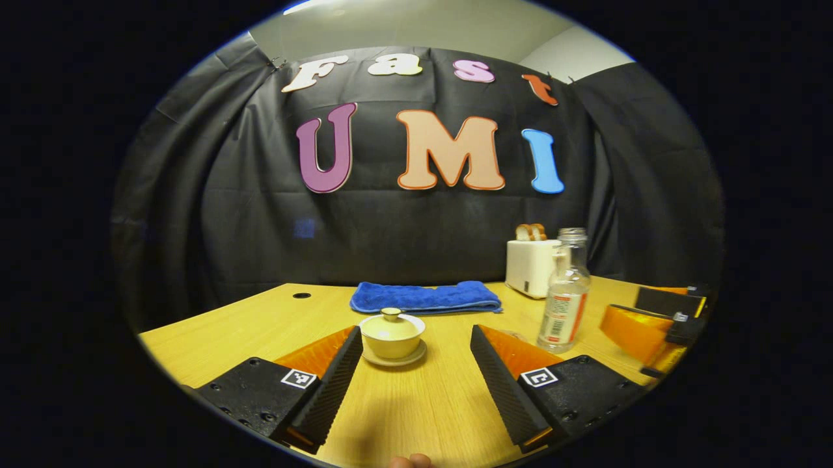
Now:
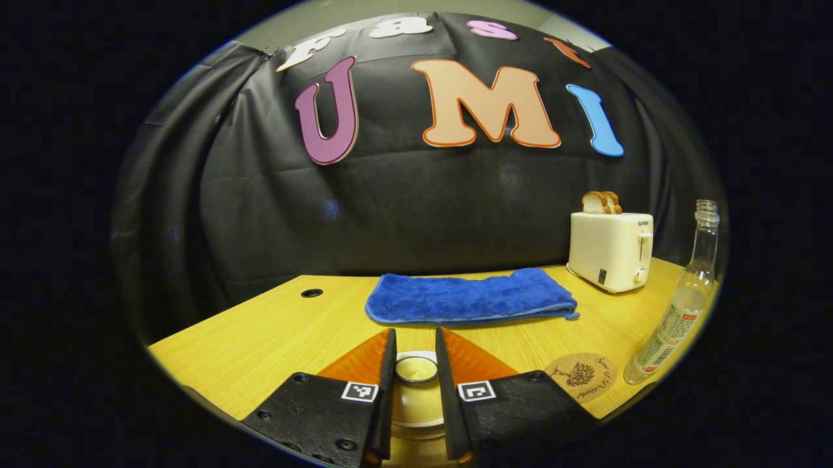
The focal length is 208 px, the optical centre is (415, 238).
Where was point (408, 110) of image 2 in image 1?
[389, 154]
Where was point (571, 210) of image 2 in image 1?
[508, 239]
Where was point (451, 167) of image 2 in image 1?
[416, 204]
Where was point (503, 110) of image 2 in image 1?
[460, 159]
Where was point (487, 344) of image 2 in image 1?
[435, 326]
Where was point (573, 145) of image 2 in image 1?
[516, 186]
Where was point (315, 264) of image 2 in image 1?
[300, 274]
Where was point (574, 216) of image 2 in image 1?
[509, 243]
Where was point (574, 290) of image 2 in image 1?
[506, 296]
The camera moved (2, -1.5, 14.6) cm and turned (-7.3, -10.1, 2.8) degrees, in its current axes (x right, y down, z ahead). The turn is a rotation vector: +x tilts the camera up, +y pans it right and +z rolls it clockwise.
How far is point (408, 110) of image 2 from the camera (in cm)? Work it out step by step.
In image 1: (389, 154)
Lens distortion: too large to triangulate
Depth by eye ≈ 38.4 cm
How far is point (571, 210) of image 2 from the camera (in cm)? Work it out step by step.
In image 1: (508, 239)
Lens distortion: too large to triangulate
Depth by eye ≈ 39.2 cm
